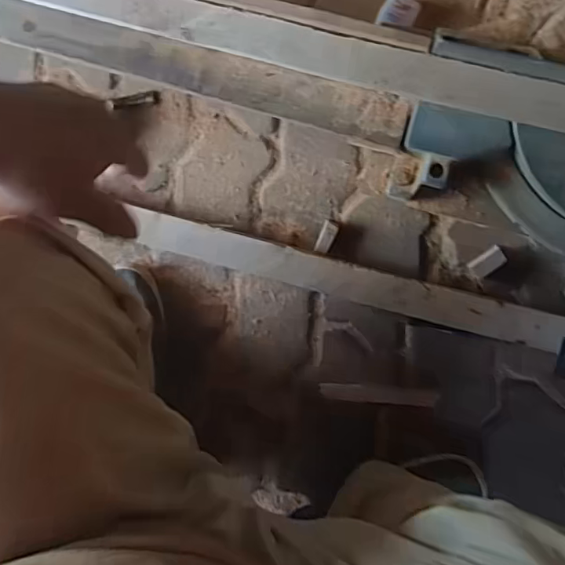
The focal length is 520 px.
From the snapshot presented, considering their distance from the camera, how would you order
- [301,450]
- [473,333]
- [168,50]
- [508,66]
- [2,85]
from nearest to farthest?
[2,85] → [508,66] → [168,50] → [473,333] → [301,450]

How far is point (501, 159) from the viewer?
0.541 metres

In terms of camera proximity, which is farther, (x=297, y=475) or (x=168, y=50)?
(x=297, y=475)

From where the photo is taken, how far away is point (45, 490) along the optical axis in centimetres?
37.0

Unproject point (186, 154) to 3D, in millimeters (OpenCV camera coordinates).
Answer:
(-127, -172, 675)

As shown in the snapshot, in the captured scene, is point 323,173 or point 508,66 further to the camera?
point 323,173

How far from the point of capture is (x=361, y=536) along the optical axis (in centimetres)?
44.1

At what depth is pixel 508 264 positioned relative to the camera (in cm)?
61.1

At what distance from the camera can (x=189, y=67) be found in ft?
1.809

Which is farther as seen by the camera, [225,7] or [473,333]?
[473,333]

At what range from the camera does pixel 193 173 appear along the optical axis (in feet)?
2.214

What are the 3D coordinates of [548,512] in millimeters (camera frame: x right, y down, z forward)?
(319, 266, 683)

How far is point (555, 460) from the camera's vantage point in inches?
26.56

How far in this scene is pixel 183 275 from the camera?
69.6cm

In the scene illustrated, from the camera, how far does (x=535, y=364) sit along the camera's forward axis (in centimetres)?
65.4

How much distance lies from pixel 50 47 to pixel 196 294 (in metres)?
0.350

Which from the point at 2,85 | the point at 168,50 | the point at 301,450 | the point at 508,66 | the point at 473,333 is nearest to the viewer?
the point at 2,85

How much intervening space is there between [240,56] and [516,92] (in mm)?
287

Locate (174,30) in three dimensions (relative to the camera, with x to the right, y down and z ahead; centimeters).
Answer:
(-11.8, -27.5, 53.3)

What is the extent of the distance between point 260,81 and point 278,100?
0.029 metres

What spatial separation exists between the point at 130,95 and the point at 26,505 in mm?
503

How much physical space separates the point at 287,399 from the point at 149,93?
43.6cm

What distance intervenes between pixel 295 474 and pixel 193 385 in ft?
0.563
